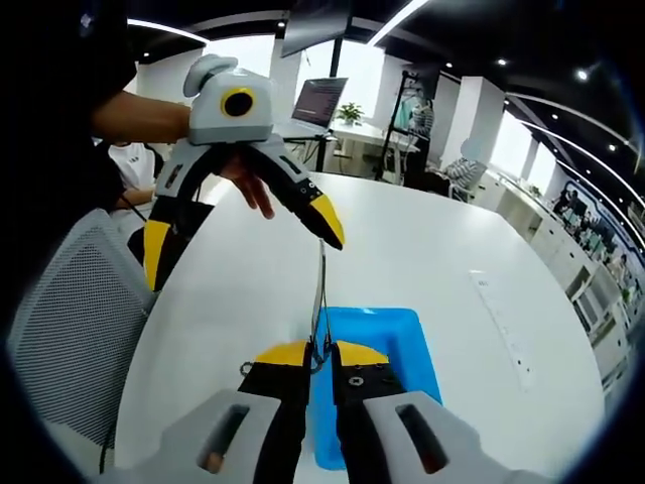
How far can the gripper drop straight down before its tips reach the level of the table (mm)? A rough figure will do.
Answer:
115
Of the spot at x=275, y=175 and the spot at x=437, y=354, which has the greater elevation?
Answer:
spot at x=275, y=175
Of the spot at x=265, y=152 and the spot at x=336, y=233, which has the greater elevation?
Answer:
spot at x=265, y=152
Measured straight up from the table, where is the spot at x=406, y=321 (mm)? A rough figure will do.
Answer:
39
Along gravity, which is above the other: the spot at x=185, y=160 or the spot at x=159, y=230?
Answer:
spot at x=185, y=160
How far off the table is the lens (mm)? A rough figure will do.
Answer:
240
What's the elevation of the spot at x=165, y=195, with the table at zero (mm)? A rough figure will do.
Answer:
175
